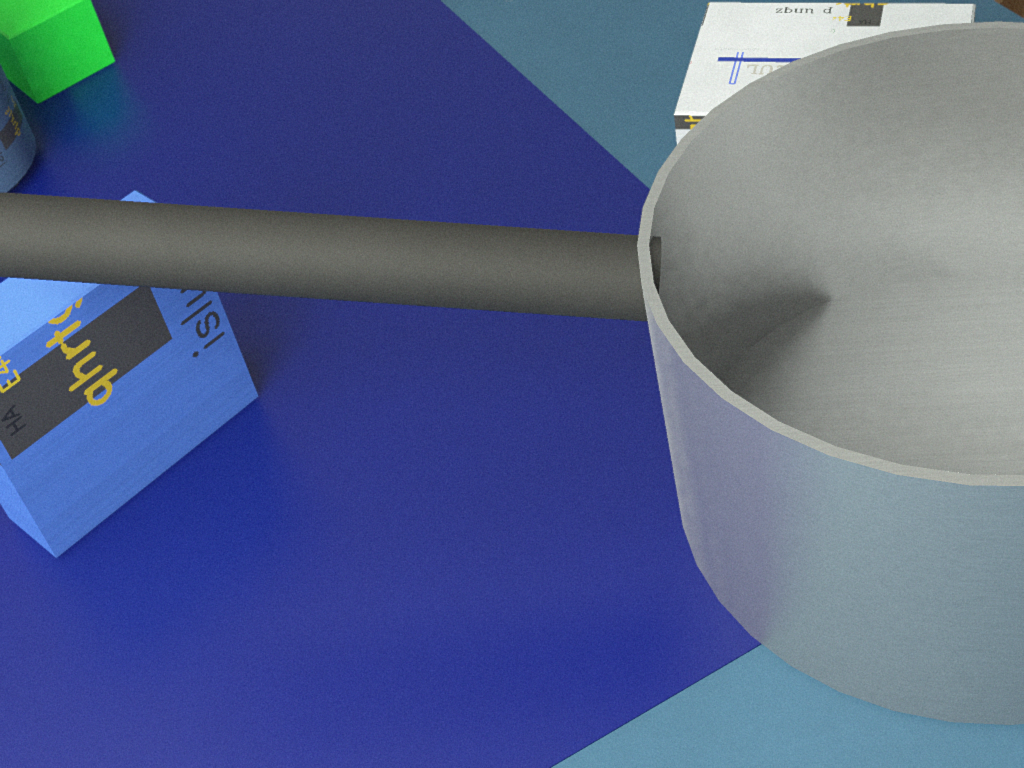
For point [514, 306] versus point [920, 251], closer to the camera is point [514, 306].
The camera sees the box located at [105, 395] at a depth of 18.3in.
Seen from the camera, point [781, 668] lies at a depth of 16.2in.
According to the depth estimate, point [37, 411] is 17.7in from the camera.
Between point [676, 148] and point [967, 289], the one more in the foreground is point [676, 148].
